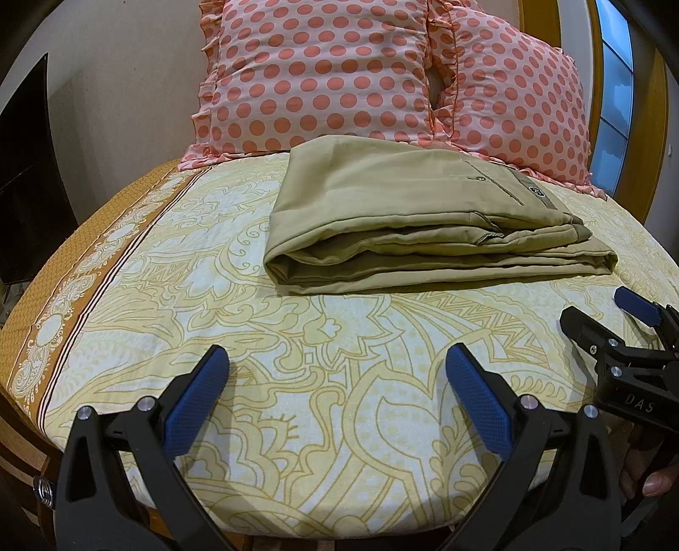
Query: What depth does the camera see the spot at pixel (176, 112) at, in centimetres? A rough figure will do.
Result: Approx. 45 centimetres.
Query: Point to the yellow patterned bedsheet. Write "not visible" for anything that's not in the picture.
Result: (297, 382)
Query: Estimate depth: the spot at pixel (236, 143). I need it in centimetres. A rough figure will do.
Result: Approx. 40 centimetres.
Query: From this vantage point, how far off is the khaki pants at (408, 221), in centimetres? A rough figure will do. Write "not visible" for anything that's not in the picture.
Result: Approx. 14 centimetres.
